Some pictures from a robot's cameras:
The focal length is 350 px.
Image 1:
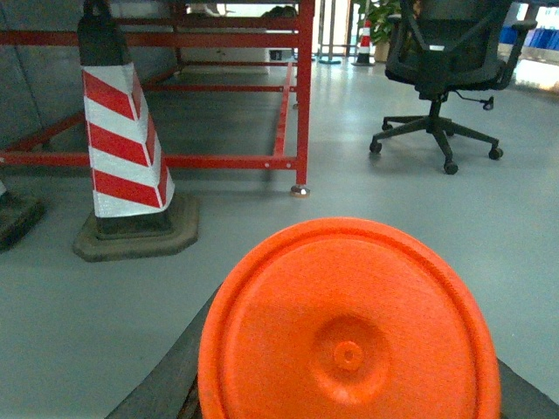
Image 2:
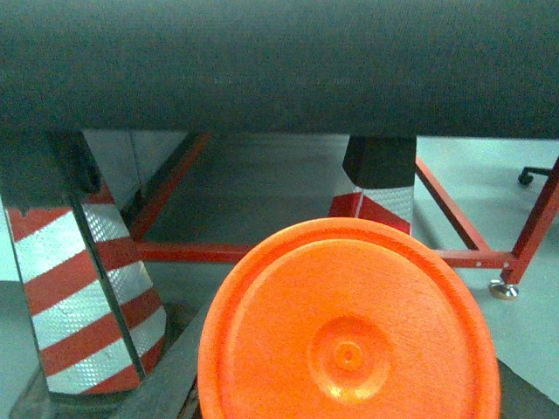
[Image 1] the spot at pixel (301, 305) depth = 6.3 cm.
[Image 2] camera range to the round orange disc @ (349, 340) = 6.2 cm.
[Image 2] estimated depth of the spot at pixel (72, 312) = 60.6 cm.
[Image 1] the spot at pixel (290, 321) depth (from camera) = 6.3 cm.
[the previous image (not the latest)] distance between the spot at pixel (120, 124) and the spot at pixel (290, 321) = 102.4 cm.
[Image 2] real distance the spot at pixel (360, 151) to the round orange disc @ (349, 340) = 54.4 cm.
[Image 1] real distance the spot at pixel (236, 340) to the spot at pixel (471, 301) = 4.4 cm.
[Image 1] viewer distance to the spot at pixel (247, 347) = 6.2 cm.
